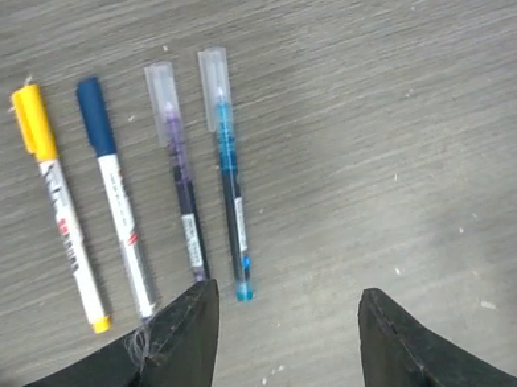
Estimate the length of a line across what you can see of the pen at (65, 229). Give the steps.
Actual size ≈ 13.9 cm
Opposite edges: (23, 88), (97, 333)
Size in pixels = √((97 − 23)² + (333 − 88)²) = 256 px
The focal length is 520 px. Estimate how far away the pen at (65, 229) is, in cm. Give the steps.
Distance = focal length × actual size / size in pixels = 520 × 13.9 / 256 = 28.2 cm
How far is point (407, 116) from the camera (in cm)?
29.5
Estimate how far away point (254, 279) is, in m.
0.304
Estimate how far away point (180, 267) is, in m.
0.301
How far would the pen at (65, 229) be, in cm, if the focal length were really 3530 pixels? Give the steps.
Distance = focal length × actual size / size in pixels = 3530 × 13.9 / 256 = 191.7 cm
